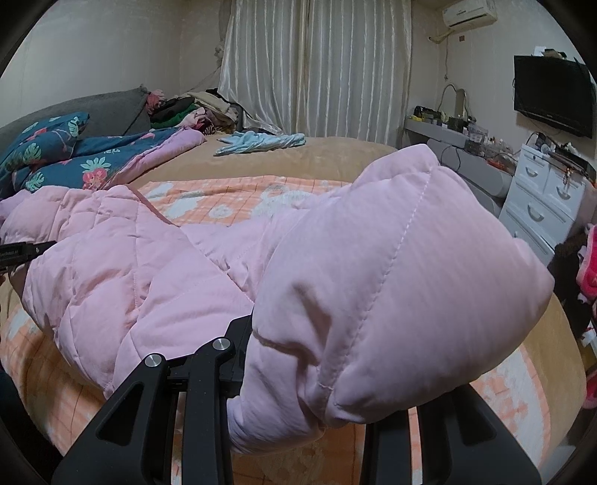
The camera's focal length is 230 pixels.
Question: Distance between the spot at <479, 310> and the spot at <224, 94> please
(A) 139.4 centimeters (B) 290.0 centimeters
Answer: (B) 290.0 centimeters

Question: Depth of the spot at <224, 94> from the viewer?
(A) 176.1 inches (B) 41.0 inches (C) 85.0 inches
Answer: (C) 85.0 inches

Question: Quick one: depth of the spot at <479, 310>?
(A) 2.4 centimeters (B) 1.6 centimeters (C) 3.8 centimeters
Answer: (C) 3.8 centimeters

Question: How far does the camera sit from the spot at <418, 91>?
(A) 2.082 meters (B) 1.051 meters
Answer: (A) 2.082 meters

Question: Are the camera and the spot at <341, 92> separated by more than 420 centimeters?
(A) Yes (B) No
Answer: (B) No

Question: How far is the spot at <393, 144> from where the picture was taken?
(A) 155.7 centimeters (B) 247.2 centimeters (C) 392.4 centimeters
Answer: (B) 247.2 centimeters

